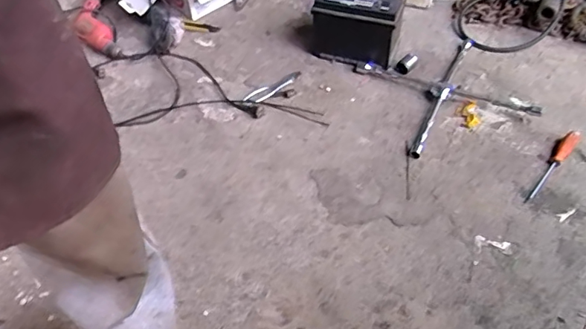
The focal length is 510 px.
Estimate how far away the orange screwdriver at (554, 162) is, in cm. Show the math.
Edge pixels: (580, 133), (525, 201)
Real size parallel to the image plane: about 21.7 cm
Size in the image = sqrt((580 - 525)^2 + (201 - 133)^2) = 87 px
Depth = focal length * real size / size in the image = 510 * 21.7 / 87 = 127.2 cm
